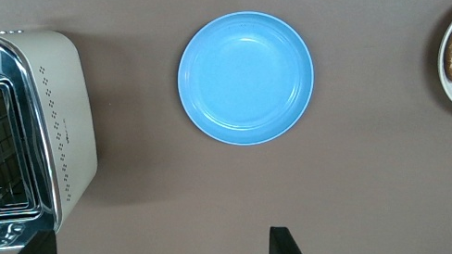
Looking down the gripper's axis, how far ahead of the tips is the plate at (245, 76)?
384 mm
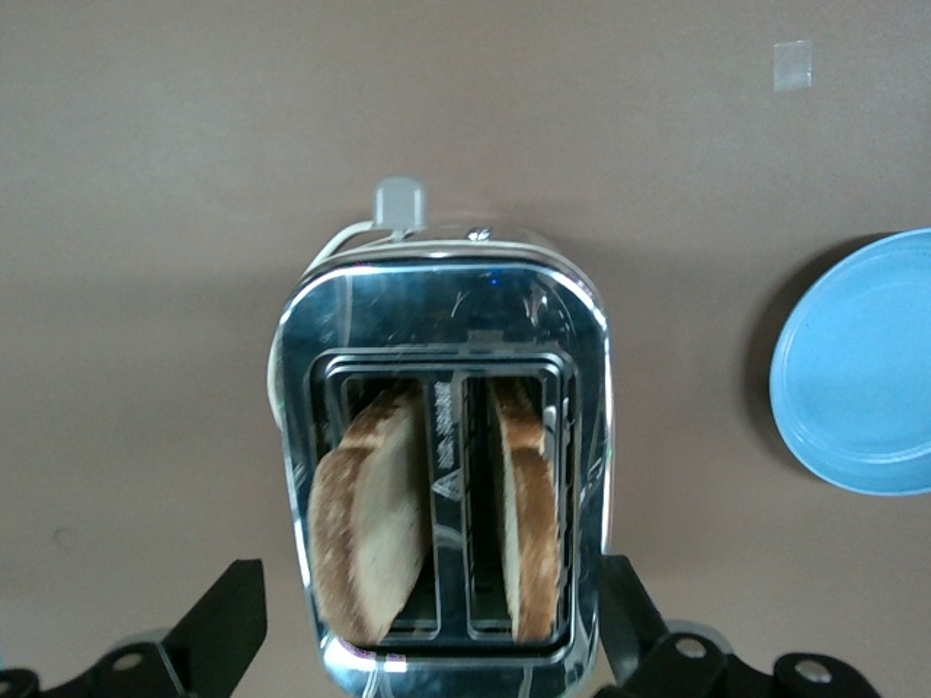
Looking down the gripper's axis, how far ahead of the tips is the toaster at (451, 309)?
80 mm
